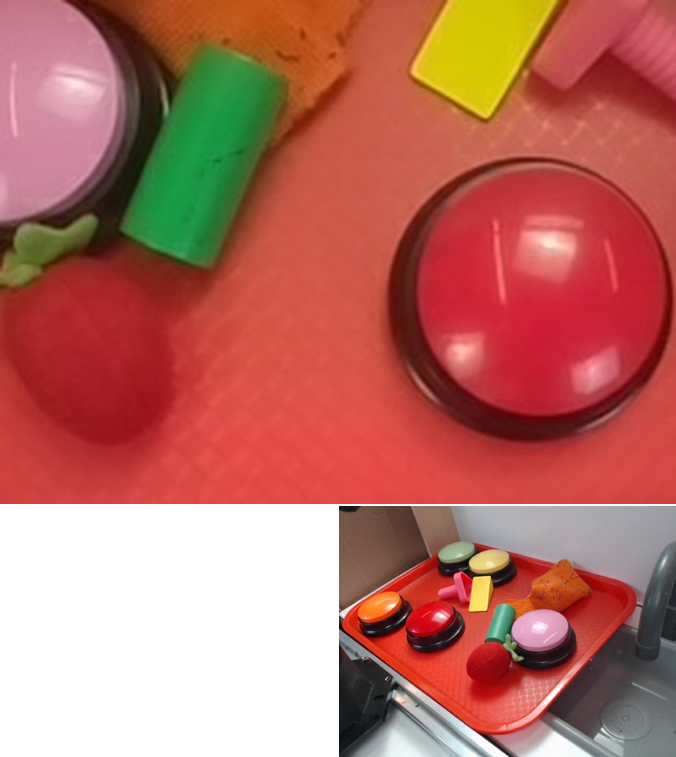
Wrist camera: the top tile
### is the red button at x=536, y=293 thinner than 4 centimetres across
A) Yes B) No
B

